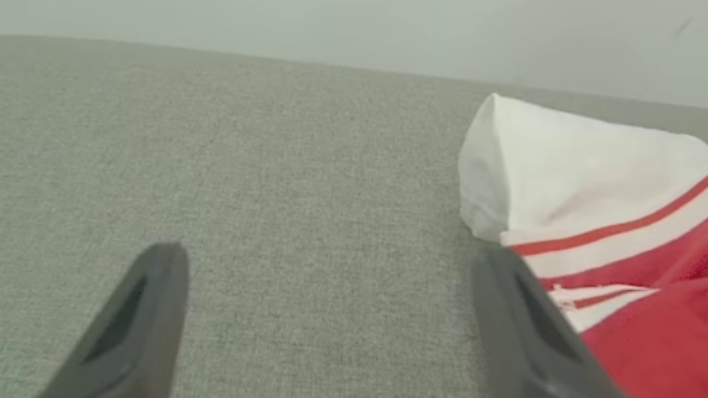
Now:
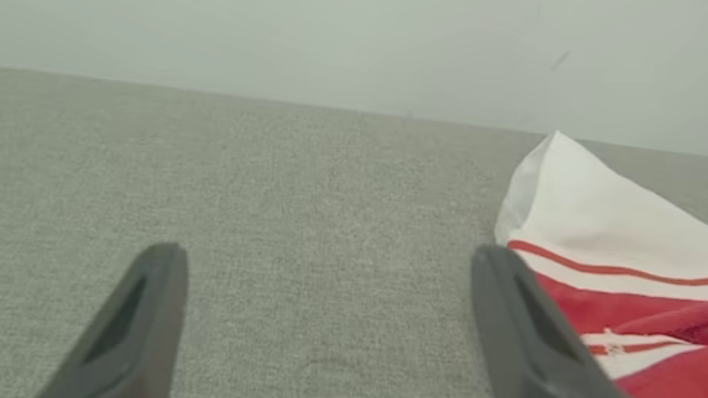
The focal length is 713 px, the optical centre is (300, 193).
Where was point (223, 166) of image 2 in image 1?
[353, 137]
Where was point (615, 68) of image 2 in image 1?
out of view
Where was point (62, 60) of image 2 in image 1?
[168, 34]
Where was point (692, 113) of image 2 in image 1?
out of view
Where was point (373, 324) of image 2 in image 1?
hidden
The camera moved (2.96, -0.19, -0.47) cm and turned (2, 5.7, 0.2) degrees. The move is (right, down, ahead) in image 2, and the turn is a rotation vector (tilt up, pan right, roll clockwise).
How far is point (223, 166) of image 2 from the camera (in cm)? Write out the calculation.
Same point in image 1: (353, 137)
Lens distortion: small
With the camera's turn undone = (353, 137) rotated by (-2, -5.7, -0.2) degrees = (282, 162)
Disparity in x = 282 − 223 = 59 px
Pixels from centre = 282 − 300 = -18 px
Depth = (focal length × move right − pixels from centre × move ahead) ÷ disparity = (713 × 2.96 − (-18) × (-0.47)) ÷ 59 = (2110.48 − 8.46) ÷ 59 = 2102.02 ÷ 59 = 35.6 cm
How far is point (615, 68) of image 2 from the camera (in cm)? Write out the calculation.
Same point in image 1: out of view, so can't triangulate
Depth by eye ≈ 62.3 cm
